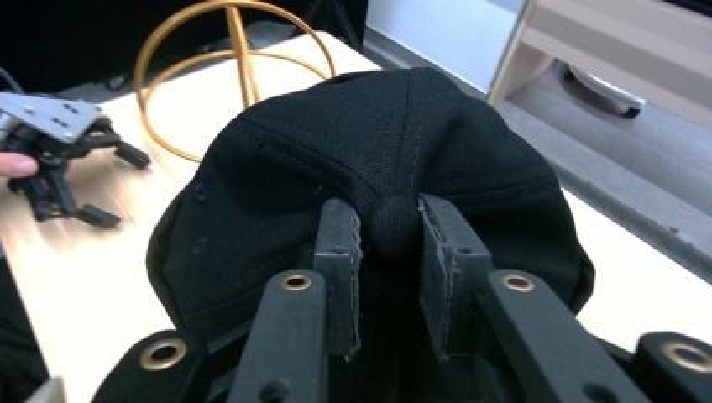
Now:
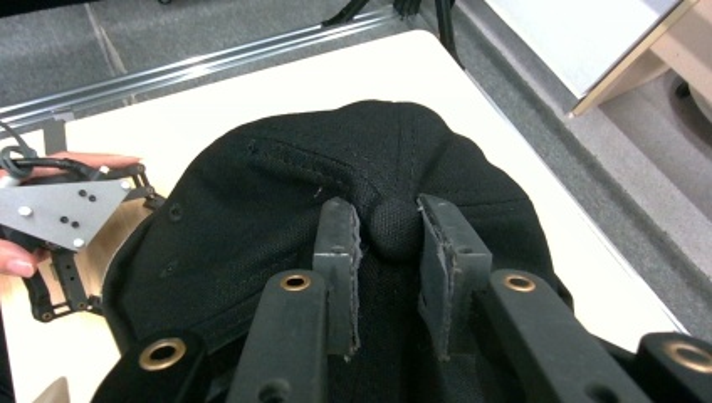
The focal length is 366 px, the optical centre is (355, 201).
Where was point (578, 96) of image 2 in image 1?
[485, 92]
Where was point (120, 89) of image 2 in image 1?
hidden
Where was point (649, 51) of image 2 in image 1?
[522, 43]
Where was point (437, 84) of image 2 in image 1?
[336, 61]
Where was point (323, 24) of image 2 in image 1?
hidden
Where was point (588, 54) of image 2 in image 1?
[480, 57]
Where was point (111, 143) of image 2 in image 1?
hidden
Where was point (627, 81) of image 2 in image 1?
[519, 73]
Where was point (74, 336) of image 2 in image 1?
[68, 253]
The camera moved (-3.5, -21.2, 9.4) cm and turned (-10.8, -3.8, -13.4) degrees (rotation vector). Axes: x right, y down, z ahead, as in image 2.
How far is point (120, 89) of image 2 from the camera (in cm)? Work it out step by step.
In image 1: hidden, so can't triangulate
Estimated depth ≈ 115.7 cm
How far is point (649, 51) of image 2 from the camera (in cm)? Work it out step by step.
In image 1: (522, 43)
Lens distortion: small
With the camera's turn undone = (522, 43) rotated by (10.8, 3.8, 13.4) degrees = (617, 0)
Parallax in y = 0 - 51 = -51 px
Pixels from centre = 0 - 201 = -201 px
Depth = (focal length · move down - pixels from centre · move ahead) / parallax = (366 · (-21.2) - (-201) · 9.4) / (-51) = (-7759.2 - (-1889.4)) / (-51) = -5869.8 / (-51) = 115.1 cm
